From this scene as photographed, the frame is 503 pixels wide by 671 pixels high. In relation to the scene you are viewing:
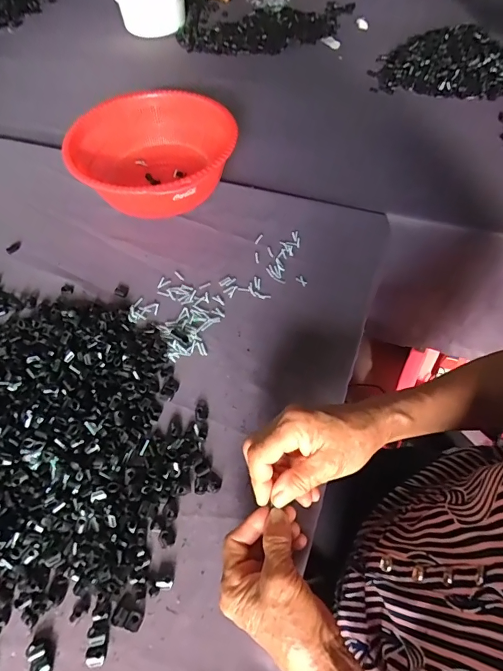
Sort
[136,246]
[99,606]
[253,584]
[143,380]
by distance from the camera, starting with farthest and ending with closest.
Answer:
[136,246]
[143,380]
[99,606]
[253,584]

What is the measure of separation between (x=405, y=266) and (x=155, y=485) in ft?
1.654

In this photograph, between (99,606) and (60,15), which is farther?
(60,15)

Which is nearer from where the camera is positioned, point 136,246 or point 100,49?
point 136,246

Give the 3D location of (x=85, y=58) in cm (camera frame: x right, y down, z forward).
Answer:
(-40.9, -68.3, 103.4)

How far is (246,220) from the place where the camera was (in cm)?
60.7

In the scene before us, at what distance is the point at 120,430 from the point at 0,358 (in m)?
0.175

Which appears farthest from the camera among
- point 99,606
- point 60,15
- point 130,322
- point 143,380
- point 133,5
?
point 60,15

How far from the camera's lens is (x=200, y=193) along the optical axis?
0.561 metres

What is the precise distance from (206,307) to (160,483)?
222 millimetres

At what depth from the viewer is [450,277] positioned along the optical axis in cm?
67.2

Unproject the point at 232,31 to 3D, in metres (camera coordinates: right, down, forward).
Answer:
(-0.044, -0.693, 0.955)

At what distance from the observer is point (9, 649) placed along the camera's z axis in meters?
0.337

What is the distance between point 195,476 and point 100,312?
23.3 centimetres

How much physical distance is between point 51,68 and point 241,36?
477mm

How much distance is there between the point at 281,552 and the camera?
308mm

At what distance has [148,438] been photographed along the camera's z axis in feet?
1.410

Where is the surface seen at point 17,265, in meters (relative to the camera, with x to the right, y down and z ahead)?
(-0.318, -0.095, 0.570)

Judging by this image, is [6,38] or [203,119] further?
[6,38]

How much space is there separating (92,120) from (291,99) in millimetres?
471

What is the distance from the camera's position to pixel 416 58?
33.27 inches

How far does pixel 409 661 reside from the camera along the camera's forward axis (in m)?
0.290

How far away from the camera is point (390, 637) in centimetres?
31.5
